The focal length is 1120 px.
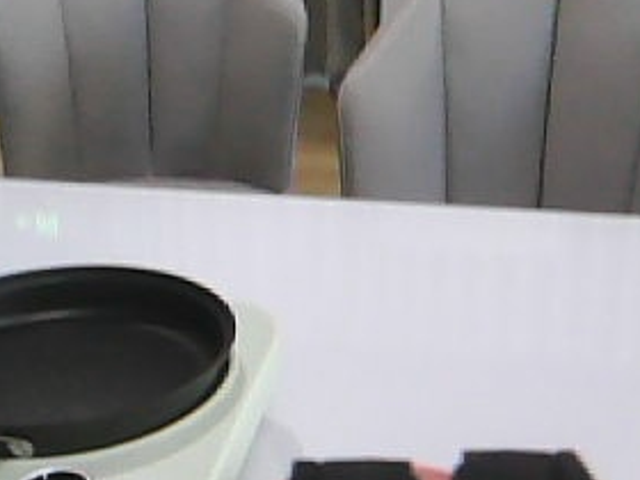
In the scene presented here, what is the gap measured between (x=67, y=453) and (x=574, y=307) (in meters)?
0.388

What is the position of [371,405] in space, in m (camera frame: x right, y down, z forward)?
(0.029, 0.093, 0.629)

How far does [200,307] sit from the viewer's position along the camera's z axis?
58.2cm

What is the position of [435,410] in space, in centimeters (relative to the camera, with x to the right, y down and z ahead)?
(6.4, 9.5, 62.5)

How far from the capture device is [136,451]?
0.483m

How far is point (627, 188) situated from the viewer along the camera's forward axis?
130.4cm

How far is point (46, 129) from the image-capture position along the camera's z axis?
5.851 feet

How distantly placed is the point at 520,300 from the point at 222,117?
3.725ft

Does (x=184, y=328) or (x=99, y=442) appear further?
(x=184, y=328)

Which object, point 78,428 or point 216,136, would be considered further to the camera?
point 216,136

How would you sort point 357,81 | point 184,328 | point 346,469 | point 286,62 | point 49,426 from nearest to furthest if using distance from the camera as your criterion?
point 346,469 < point 49,426 < point 184,328 < point 357,81 < point 286,62

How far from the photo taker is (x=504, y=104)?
4.442ft

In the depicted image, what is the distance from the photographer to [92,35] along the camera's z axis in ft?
5.923

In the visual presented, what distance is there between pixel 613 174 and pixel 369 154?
0.292 metres

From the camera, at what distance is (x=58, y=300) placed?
0.610m

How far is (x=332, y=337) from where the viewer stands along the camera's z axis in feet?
2.320

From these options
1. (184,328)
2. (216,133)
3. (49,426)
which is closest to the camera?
(49,426)

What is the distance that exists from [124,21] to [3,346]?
51.55 inches

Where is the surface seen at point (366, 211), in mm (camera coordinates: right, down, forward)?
(38, -23, 915)

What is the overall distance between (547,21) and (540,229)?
54.6cm

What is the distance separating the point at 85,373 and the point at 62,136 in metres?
1.304

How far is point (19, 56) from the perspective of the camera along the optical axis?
1.734 metres

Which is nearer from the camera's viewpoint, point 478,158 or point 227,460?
point 227,460
